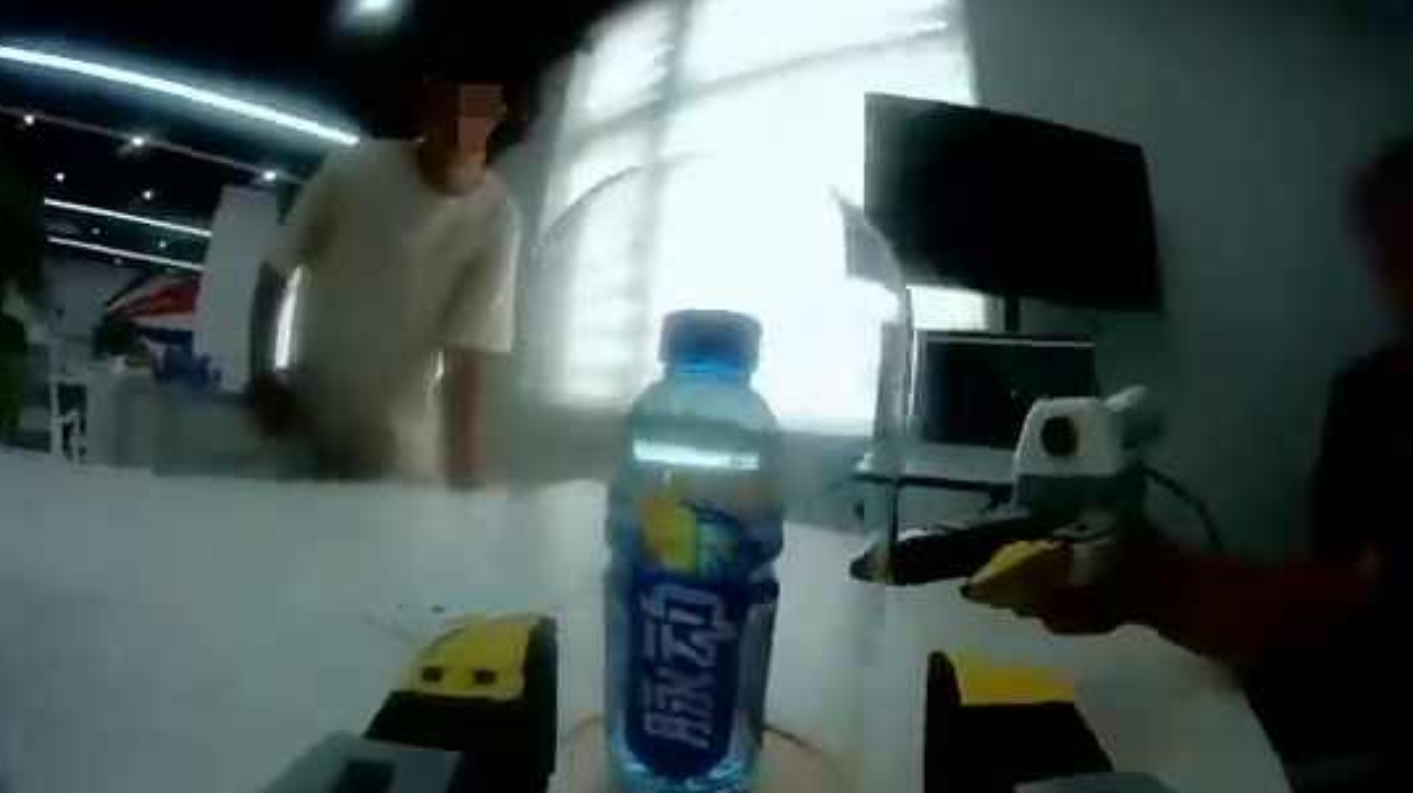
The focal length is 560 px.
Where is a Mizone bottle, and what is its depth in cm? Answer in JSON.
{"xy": [692, 626], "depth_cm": 19.1}
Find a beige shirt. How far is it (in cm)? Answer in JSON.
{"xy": [400, 300], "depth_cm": 90.9}
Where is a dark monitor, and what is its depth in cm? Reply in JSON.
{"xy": [1009, 200], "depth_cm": 92.6}
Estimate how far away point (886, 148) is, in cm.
95.0
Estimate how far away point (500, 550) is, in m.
0.642
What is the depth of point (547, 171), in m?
2.425
